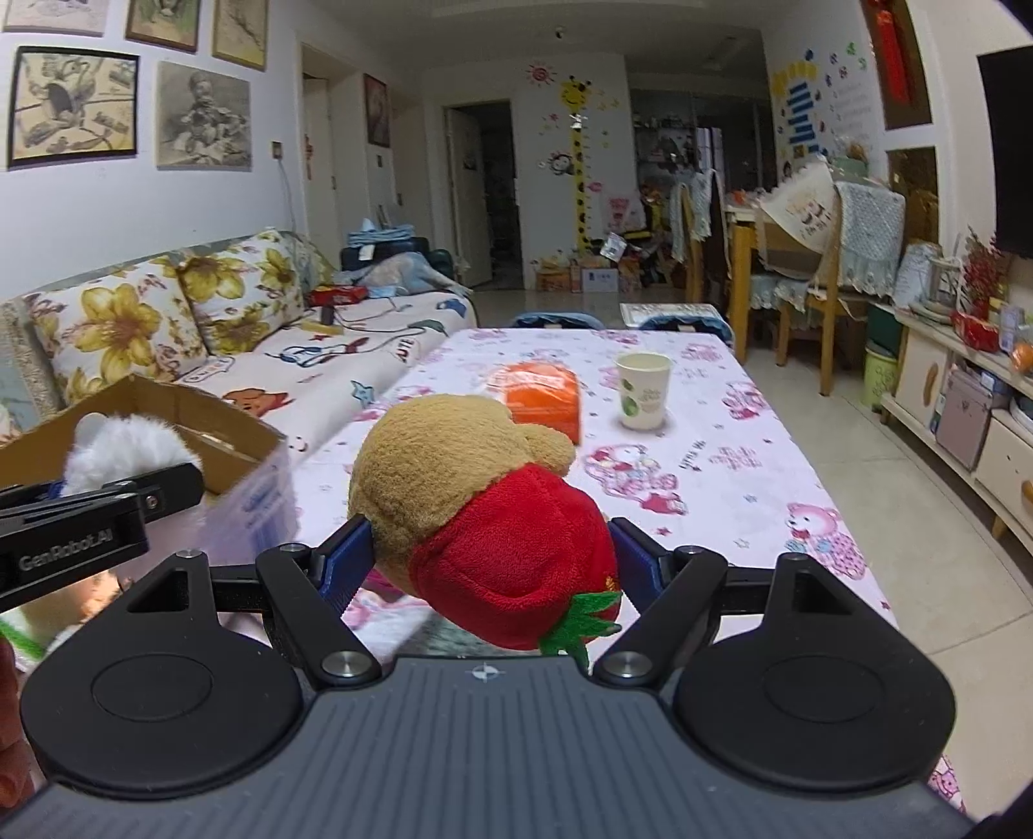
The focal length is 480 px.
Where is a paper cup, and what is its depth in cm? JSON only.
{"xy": [643, 391], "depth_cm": 51.5}
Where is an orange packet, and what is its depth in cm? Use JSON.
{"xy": [543, 394], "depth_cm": 50.3}
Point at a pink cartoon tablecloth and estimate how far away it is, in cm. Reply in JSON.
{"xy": [730, 452], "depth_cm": 46.6}
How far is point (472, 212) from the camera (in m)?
4.531
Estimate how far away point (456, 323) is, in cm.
165.1
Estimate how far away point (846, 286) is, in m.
1.487
